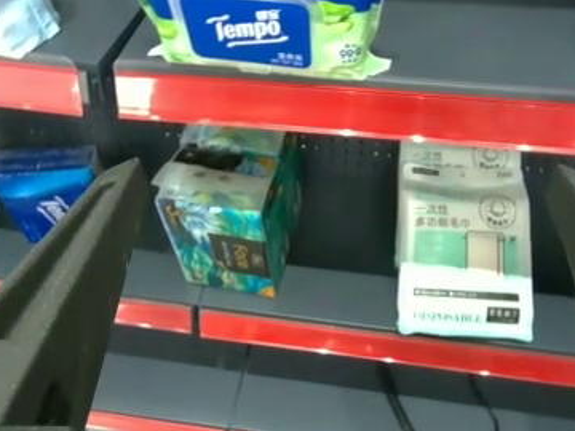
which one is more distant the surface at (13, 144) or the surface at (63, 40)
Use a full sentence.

Between the surface at (13, 144) and the surface at (63, 40), the more distant from the lens is the surface at (13, 144).

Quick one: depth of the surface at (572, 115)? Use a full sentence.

From the viewpoint of this photo, the surface at (572, 115) is 378 mm away.

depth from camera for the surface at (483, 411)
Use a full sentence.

Looking through the camera, the surface at (483, 411) is about 927 mm away.

